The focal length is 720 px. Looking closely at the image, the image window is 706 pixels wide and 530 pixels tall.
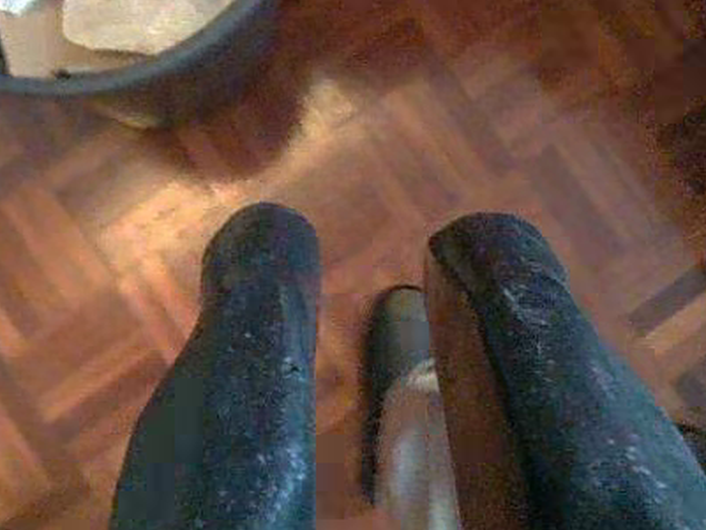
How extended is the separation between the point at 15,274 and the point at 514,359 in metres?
0.675

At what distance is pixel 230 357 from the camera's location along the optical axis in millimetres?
66

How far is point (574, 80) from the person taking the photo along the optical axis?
0.667 meters

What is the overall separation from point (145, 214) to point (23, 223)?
11.7 centimetres

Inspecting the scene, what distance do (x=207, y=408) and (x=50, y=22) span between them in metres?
0.503

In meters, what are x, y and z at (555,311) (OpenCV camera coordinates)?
(0.020, 0.005, 0.073)

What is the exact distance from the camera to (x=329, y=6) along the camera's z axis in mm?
660

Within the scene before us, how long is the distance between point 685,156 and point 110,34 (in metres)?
0.518

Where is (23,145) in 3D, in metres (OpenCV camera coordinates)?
(-0.313, -0.112, 0.653)

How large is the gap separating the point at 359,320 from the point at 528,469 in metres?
0.599

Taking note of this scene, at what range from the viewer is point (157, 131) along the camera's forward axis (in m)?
0.653

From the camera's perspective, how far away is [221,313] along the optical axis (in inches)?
2.90

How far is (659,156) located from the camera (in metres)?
0.669

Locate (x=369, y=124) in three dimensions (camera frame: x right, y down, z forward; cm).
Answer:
(1.4, -13.1, 66.0)

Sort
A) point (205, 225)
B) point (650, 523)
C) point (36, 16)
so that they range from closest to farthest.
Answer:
point (650, 523), point (36, 16), point (205, 225)

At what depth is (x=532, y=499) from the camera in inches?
2.49

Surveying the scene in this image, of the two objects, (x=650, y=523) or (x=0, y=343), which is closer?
(x=650, y=523)

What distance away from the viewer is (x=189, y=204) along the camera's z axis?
657 mm

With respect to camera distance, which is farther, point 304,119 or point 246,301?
point 304,119

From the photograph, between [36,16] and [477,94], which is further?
[477,94]

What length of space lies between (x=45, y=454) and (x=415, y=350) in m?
0.356

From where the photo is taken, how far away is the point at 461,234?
0.307ft

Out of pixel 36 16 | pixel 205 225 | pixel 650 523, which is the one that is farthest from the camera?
pixel 205 225
